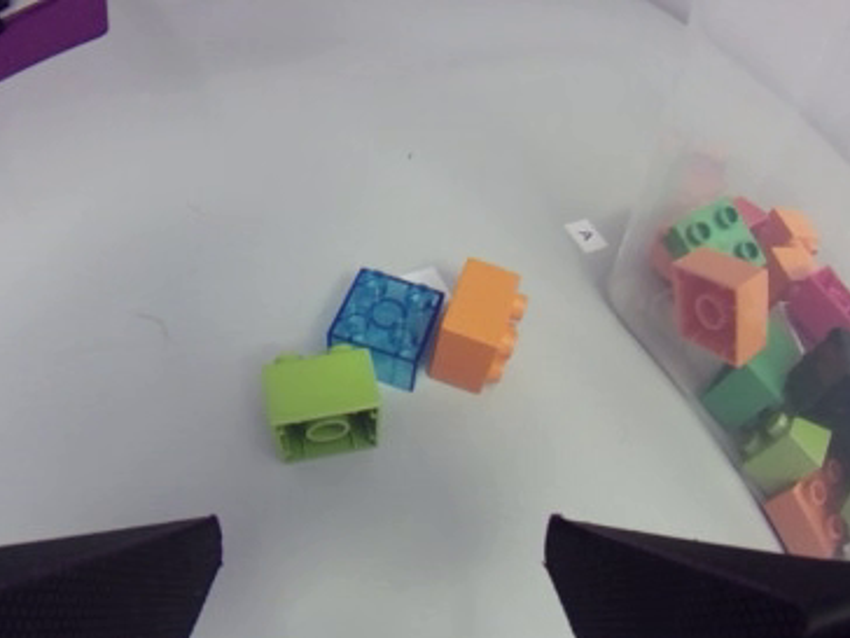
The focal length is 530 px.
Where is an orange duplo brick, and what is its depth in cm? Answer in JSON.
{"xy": [486, 307], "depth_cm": 16.3}
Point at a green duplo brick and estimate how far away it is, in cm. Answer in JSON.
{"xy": [746, 393], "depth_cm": 15.3}
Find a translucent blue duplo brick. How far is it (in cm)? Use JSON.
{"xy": [388, 314], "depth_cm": 17.6}
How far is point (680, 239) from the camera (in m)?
0.153
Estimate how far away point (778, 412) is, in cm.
14.0
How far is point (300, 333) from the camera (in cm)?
19.2
